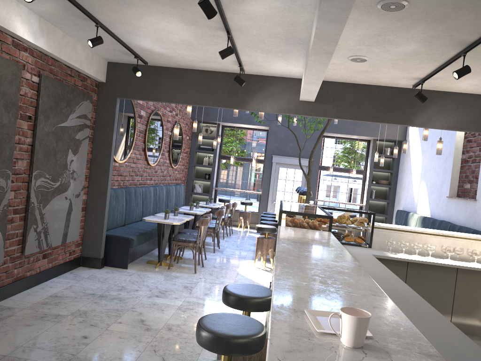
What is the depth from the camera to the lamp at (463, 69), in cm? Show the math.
Edges: (466, 54), (453, 76)
Physical size across the line of sight ≈ 24.3 cm
Size in pixels = √((466 − 453)² + (76 − 54)²) = 26 px
Focal length ≈ 420 px
Distance = focal length × physical size ÷ size in pixels = 420 × 24.3 ÷ 26 = 392.5 cm
